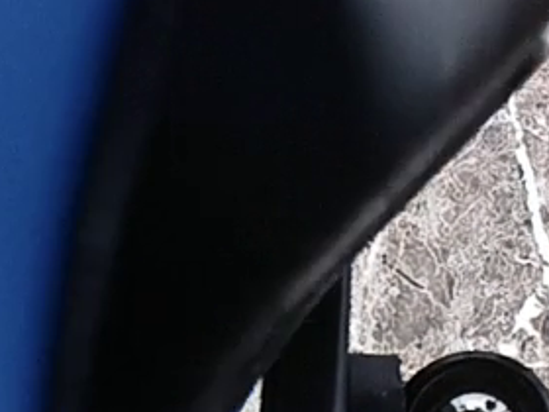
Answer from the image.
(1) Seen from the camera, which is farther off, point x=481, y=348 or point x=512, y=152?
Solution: point x=512, y=152
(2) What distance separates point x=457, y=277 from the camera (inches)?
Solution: 12 inches
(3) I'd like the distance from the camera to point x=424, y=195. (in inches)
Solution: 13 inches
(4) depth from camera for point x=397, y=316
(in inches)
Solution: 12 inches
